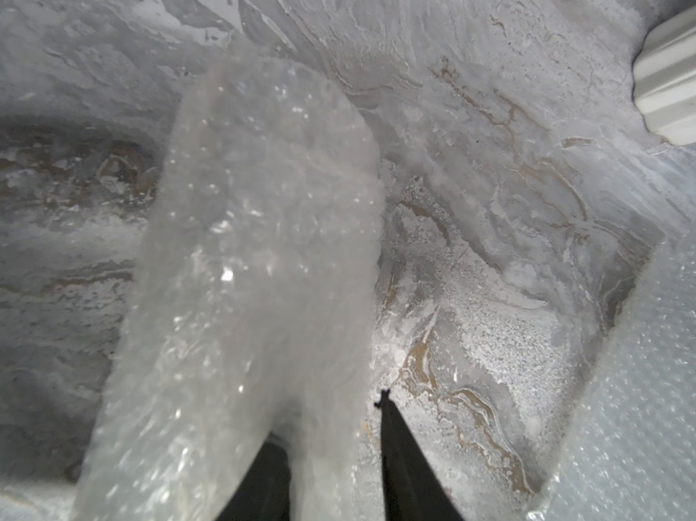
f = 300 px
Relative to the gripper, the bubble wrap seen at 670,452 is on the right.
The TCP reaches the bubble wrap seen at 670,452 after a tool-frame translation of 0.238 m to the right, 0.130 m down and 0.072 m forward.
